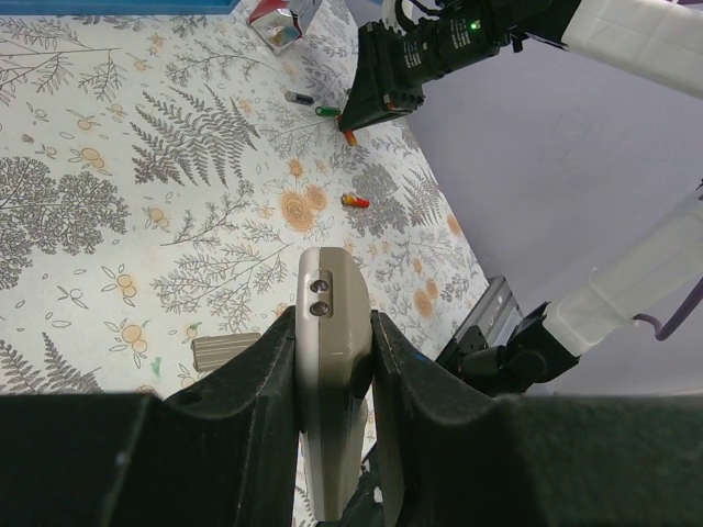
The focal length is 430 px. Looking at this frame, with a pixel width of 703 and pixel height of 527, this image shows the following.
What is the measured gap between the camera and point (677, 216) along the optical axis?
1.262ft

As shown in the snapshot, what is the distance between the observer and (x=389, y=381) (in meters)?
0.088

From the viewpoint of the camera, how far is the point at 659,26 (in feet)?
1.169

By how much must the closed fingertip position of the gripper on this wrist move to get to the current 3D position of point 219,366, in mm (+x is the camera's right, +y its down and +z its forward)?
(-90, 55, 167)

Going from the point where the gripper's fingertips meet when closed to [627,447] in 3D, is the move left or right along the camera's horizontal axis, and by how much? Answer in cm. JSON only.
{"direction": "right", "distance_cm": 2.2}

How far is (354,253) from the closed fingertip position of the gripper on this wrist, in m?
0.345

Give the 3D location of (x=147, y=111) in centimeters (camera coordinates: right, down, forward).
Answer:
(-16.0, -12.8, 35.1)

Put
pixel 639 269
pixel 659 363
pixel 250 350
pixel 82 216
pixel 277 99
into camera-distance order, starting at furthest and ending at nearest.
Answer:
pixel 659 363 → pixel 277 99 → pixel 639 269 → pixel 82 216 → pixel 250 350

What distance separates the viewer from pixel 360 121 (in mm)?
530

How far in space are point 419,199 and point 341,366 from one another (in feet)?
1.924

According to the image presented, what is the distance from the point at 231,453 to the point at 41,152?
0.309 metres

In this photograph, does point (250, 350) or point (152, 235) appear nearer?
point (250, 350)

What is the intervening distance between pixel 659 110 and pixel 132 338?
2.332 ft

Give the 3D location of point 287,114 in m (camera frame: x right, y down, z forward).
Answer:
(-0.064, -0.175, 0.492)

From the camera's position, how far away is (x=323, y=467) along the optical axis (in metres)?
0.140

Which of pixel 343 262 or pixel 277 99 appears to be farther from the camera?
pixel 277 99

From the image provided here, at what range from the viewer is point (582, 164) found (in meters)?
0.664

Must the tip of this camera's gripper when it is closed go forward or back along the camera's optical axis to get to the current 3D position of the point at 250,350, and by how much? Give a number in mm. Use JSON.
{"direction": "back", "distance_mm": 46}

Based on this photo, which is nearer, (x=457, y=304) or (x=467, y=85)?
(x=457, y=304)

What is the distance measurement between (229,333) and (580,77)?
2.046ft

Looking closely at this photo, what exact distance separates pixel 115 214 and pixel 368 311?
0.250 metres

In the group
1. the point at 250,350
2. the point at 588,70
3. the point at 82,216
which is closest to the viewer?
the point at 250,350

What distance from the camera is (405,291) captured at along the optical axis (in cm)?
54.6

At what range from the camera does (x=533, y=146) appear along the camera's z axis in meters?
0.692

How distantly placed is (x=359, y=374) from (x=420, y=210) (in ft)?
1.856

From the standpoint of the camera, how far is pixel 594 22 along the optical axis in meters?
0.376

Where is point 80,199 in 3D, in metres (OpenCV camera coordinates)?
(-0.176, -0.046, 0.287)
